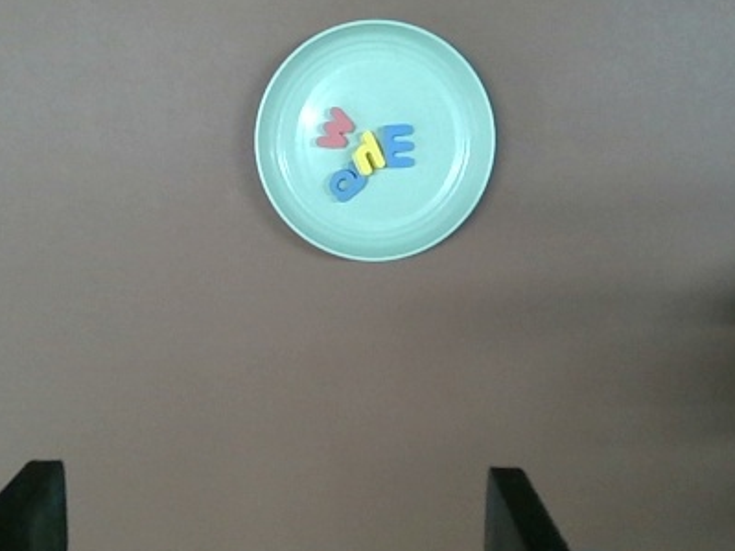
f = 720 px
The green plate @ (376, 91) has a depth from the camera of 60.8 cm.
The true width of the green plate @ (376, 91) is 19.9 cm.
